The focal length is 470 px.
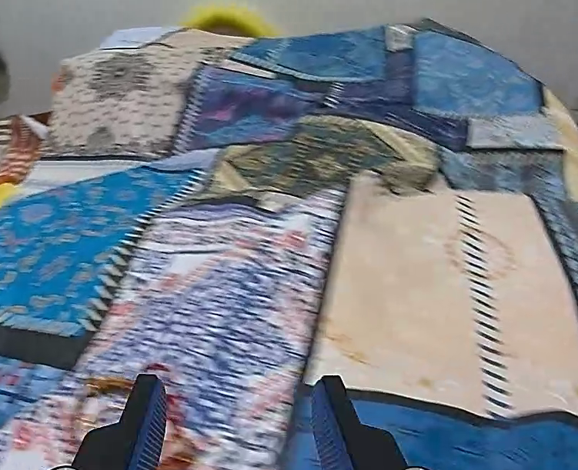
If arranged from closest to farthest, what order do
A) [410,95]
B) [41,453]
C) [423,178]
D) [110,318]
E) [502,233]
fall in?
[41,453], [110,318], [502,233], [423,178], [410,95]

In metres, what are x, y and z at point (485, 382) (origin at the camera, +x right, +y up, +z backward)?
(0.108, -0.077, -0.233)

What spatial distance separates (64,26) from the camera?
143.7 cm

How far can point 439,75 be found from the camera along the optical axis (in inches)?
26.84

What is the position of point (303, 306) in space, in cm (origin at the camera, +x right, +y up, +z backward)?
(0.9, -4.1, -27.1)

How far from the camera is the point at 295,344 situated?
253mm

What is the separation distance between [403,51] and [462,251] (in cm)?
53.1

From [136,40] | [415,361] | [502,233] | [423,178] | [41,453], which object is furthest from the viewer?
[136,40]

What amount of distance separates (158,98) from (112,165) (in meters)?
0.124

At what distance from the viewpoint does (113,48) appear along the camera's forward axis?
2.320 feet

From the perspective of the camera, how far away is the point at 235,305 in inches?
10.28

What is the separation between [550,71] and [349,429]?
1.695m

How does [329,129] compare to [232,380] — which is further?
[329,129]

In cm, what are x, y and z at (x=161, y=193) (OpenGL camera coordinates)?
(-13.1, 4.4, -47.7)

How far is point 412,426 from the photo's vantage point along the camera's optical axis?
0.198 m

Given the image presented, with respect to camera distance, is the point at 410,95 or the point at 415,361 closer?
the point at 415,361

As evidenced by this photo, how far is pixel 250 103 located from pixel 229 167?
0.725 feet

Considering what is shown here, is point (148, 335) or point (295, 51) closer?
point (148, 335)

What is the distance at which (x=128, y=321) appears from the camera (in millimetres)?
315

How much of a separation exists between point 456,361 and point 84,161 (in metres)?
0.563

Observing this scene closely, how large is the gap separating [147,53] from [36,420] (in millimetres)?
619

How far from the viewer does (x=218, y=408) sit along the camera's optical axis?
0.704 ft

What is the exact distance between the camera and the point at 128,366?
23.3 centimetres
